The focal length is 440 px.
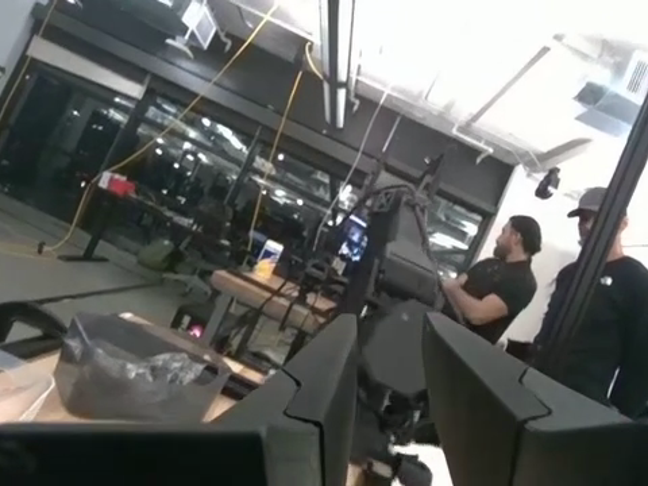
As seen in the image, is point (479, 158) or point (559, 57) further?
point (479, 158)

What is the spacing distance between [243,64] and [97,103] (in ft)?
5.103

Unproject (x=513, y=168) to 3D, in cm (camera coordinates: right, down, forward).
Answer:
(190.6, -75.3, 426.8)

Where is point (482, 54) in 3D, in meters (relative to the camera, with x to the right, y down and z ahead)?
(1.157, -1.373, 3.111)

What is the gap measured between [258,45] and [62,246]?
2777mm

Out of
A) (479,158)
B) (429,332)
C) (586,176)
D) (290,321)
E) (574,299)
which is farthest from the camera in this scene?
(479,158)

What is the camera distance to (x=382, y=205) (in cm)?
63.8

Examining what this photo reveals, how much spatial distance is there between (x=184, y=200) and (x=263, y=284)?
258.7 centimetres

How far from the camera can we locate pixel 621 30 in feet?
7.722

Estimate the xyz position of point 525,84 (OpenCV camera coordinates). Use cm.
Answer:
(152.4, -119.8, 319.7)

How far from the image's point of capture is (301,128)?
14.552ft

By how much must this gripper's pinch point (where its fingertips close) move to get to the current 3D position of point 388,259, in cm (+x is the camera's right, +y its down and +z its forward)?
(5.0, -0.3, 34.5)

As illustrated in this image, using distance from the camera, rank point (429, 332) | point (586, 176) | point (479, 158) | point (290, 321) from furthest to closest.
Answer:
point (479, 158) > point (586, 176) > point (290, 321) > point (429, 332)

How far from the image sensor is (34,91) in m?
4.672

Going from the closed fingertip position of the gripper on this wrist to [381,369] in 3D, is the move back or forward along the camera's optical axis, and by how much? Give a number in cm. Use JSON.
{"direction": "forward", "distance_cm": 24.7}

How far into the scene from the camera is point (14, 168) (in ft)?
15.439

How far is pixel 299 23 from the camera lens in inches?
151.54

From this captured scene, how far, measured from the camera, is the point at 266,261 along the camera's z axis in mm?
2584

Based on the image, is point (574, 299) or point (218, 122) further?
point (218, 122)

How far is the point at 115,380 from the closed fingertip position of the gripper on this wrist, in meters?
0.514

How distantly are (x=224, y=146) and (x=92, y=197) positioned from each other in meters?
1.461

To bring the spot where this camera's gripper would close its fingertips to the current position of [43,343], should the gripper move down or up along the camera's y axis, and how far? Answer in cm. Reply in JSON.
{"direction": "down", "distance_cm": 11.9}

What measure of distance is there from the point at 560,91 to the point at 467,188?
1.454 m

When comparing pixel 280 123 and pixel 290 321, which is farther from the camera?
pixel 280 123

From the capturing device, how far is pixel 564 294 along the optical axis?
77.7 centimetres

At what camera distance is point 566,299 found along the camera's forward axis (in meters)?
0.769

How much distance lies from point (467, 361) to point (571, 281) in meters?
0.823
